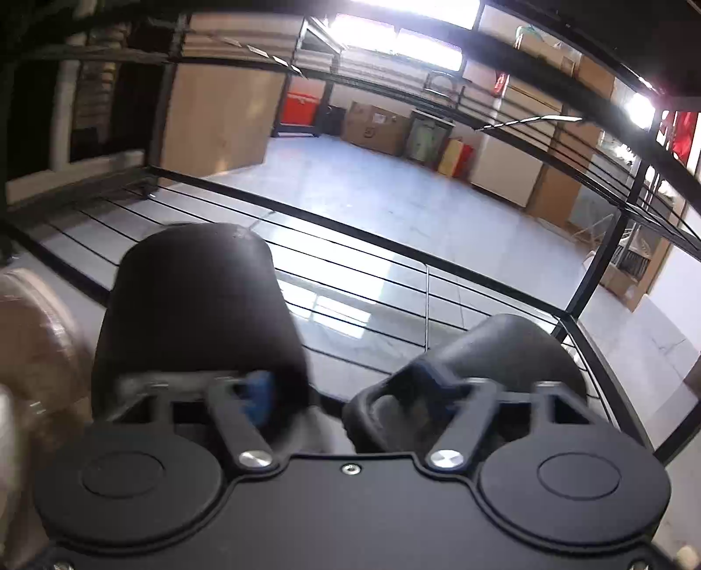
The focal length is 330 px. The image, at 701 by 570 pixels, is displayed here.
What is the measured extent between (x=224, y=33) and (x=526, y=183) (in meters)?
2.190

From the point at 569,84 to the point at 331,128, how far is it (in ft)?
9.023

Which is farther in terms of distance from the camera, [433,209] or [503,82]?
[503,82]

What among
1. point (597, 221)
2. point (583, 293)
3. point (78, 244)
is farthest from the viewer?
point (597, 221)

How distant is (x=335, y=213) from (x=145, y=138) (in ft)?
1.424

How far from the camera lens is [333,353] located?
308 millimetres

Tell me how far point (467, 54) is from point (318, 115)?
2570mm

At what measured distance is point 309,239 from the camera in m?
0.516

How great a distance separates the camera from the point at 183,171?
619mm

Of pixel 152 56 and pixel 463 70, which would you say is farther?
pixel 463 70

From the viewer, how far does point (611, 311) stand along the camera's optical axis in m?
0.793

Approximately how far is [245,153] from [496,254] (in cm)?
75.4

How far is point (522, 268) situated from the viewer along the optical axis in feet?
2.699

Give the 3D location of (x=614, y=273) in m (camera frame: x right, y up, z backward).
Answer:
(0.991, 0.075, -0.972)

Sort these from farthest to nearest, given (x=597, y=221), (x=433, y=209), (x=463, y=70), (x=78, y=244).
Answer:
1. (x=463, y=70)
2. (x=597, y=221)
3. (x=433, y=209)
4. (x=78, y=244)

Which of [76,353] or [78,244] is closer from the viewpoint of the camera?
[76,353]

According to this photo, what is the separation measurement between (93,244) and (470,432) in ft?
1.498

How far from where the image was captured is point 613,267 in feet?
3.187

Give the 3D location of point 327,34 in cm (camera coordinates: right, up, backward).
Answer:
(-17.5, 164.1, -162.1)

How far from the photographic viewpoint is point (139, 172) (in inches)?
18.35

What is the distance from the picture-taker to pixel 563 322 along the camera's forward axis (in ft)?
1.459

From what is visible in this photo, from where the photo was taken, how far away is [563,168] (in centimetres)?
37.9

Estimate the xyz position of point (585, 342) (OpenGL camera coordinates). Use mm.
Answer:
(322, -69, -376)
